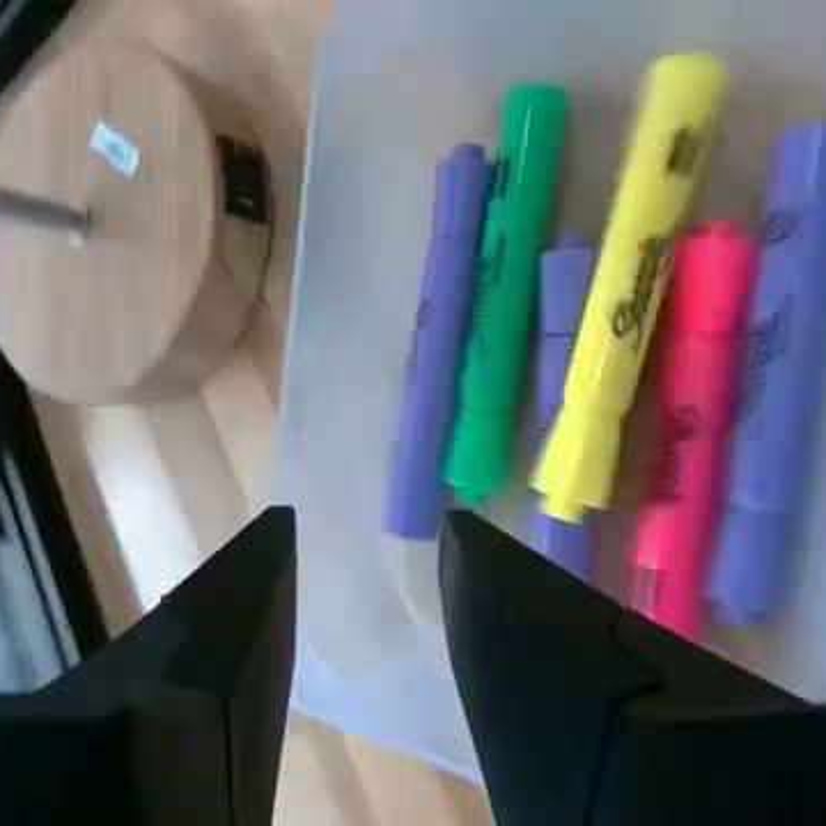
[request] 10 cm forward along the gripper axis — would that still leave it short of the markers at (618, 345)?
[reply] no
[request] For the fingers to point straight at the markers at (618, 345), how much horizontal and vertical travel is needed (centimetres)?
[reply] right: 6.6 cm; up: 1.0 cm
